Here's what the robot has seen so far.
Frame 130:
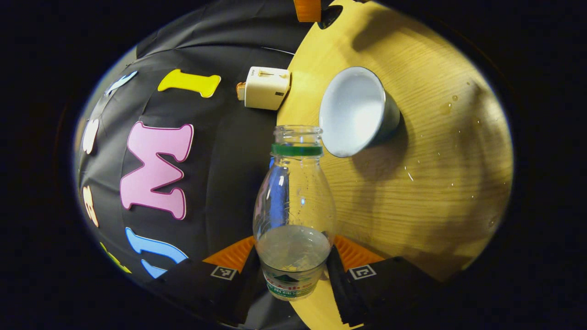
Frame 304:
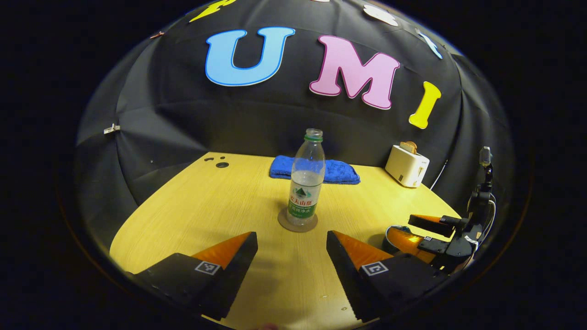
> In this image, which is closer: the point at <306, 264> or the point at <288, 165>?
the point at <306, 264>
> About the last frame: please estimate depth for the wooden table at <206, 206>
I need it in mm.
roughly 329 mm
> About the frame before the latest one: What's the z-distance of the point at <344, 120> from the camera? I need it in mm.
roughly 121 mm
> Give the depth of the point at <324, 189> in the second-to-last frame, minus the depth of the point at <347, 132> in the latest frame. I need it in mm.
-487 mm
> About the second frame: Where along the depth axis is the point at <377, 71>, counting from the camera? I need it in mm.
roughly 378 mm
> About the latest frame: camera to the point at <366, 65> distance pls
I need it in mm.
roughly 369 mm
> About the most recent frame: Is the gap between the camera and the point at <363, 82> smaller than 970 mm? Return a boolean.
true
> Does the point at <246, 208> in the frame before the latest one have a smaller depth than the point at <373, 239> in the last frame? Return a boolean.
false
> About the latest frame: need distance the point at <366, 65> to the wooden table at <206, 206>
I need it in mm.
roughly 750 mm
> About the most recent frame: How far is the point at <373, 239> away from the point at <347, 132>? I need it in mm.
roughly 474 mm
